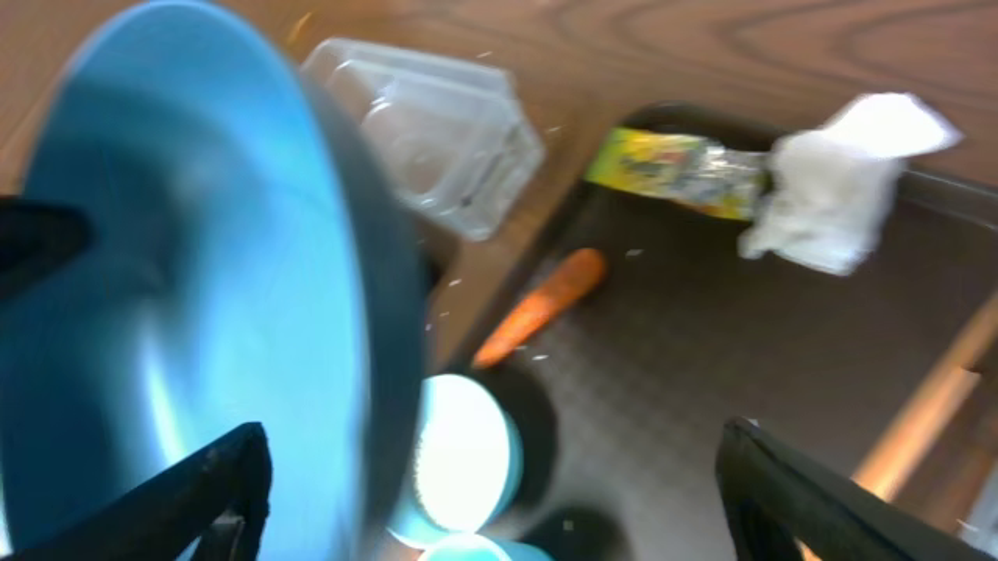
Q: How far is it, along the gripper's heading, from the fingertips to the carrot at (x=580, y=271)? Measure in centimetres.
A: 28.3 cm
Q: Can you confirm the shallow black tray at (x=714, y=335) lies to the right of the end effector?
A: yep
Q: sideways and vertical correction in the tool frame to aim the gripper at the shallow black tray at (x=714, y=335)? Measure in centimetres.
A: right by 14.9 cm, then down by 10.8 cm
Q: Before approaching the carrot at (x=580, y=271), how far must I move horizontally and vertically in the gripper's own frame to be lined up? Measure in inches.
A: right by 2.5 in, then down by 3.4 in
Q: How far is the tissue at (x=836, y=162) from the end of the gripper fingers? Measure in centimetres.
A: 34.1 cm
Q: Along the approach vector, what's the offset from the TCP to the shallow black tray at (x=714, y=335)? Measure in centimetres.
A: 22.7 cm
